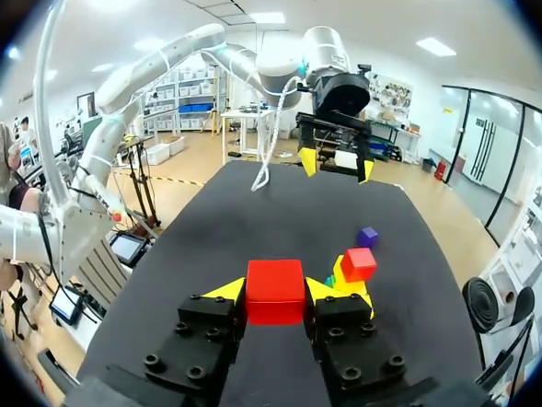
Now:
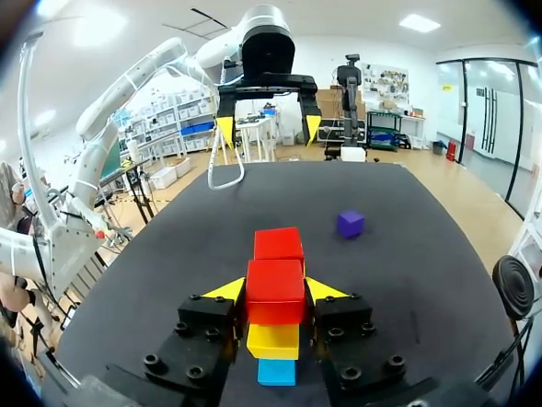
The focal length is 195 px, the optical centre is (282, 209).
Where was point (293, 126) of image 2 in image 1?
[290, 121]
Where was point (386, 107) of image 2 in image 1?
[384, 117]
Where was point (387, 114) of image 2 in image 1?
[385, 125]
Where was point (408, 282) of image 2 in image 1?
[404, 283]
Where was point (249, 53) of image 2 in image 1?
[334, 96]
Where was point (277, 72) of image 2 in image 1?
[344, 113]
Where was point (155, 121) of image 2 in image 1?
[155, 95]
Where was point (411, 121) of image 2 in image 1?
[407, 135]
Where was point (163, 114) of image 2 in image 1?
[163, 89]
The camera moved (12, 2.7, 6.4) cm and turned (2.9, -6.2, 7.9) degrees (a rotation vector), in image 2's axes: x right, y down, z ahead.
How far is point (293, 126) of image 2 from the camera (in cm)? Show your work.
Same point in image 1: (290, 121)
Lens distortion: too large to triangulate
Depth by eye ≈ 395.1 cm
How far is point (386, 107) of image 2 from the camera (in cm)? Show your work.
Same point in image 1: (384, 117)
Lens distortion: too large to triangulate
Depth by eye ≈ 345.6 cm
